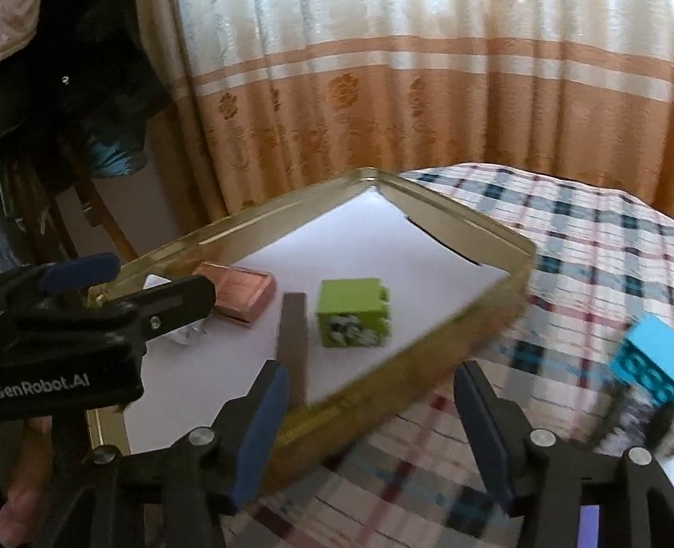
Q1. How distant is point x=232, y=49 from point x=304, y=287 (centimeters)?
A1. 84.7

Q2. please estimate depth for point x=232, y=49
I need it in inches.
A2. 30.9

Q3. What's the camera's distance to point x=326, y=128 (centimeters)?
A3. 72.6

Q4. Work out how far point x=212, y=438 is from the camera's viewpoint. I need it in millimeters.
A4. 75

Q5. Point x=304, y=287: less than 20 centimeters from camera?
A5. no

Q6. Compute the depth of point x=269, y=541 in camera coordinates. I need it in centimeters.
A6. 13.3

